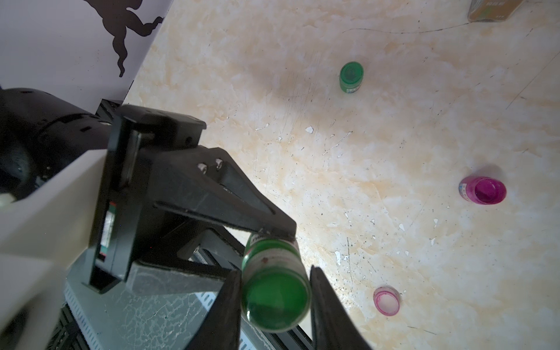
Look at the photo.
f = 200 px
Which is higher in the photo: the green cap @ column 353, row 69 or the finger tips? The green cap @ column 353, row 69 is higher in the photo.
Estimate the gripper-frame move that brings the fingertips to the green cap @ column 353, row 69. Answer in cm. Measured from the fingertips in the tool frame, the green cap @ column 353, row 69 lies 11.5 cm to the right, 8.0 cm up and 25.8 cm forward.
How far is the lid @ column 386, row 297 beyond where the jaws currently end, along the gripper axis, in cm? The lid @ column 386, row 297 is 12.0 cm ahead.
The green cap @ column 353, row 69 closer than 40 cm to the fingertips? yes
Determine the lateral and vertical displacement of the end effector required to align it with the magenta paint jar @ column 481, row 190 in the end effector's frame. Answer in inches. Move 10.2 in to the right and 1.8 in down.
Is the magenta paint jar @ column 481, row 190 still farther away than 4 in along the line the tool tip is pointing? yes
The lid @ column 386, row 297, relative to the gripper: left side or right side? Right, as far as I can tell.
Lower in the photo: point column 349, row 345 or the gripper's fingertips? In the photo, point column 349, row 345 appears lower than the gripper's fingertips.
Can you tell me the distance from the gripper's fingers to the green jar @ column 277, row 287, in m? Looks like 0.012 m.
